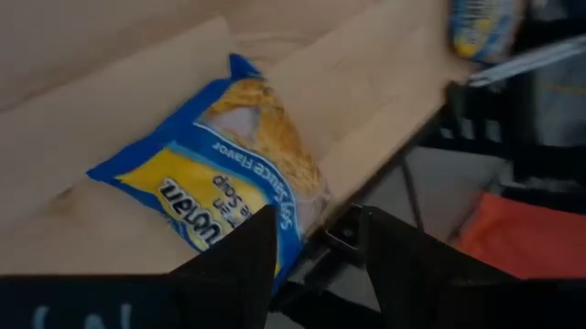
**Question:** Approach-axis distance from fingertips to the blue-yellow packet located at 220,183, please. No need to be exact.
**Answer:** Approx. 7 centimeters.

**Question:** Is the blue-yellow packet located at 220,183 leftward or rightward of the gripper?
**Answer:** Left.

